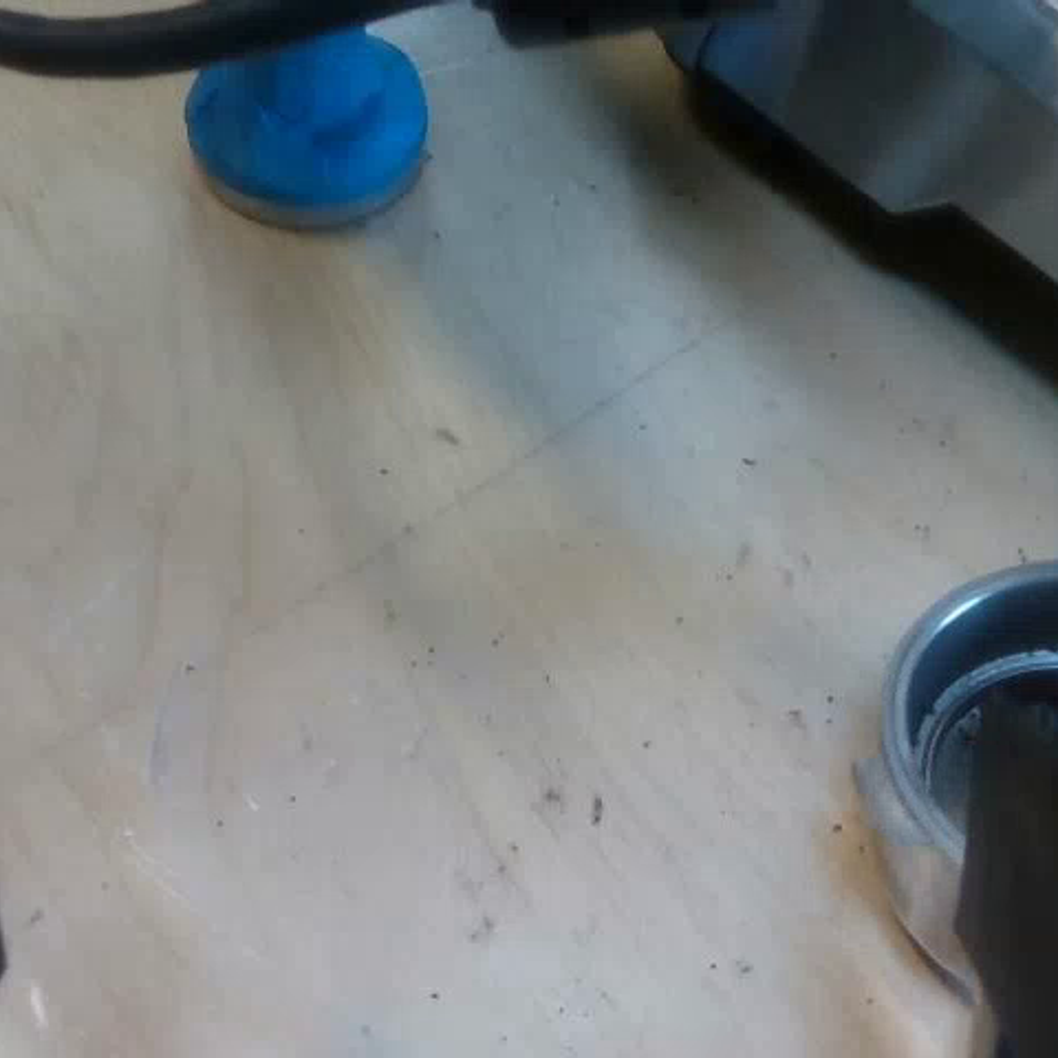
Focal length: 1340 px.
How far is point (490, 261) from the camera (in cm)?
27.8
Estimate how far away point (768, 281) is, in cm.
27.7
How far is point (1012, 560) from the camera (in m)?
0.243
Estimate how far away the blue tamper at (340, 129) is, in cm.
27.7
